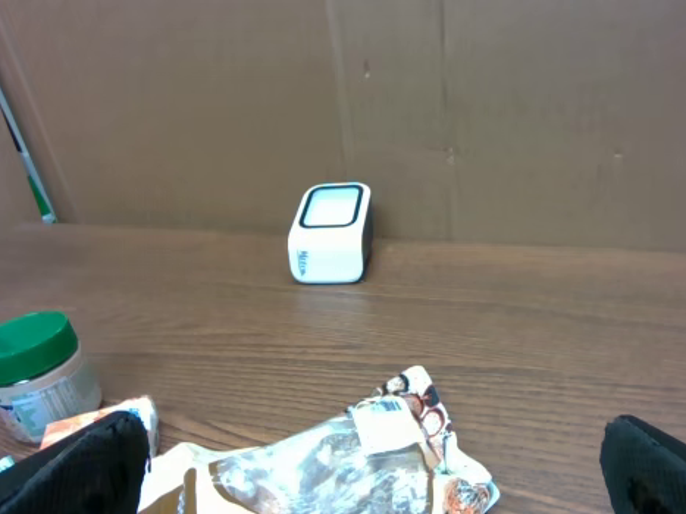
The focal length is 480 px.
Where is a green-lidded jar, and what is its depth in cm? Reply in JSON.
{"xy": [34, 372], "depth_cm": 34.4}
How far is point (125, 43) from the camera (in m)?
0.72
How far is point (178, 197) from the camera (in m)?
0.82
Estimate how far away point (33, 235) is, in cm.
87.7
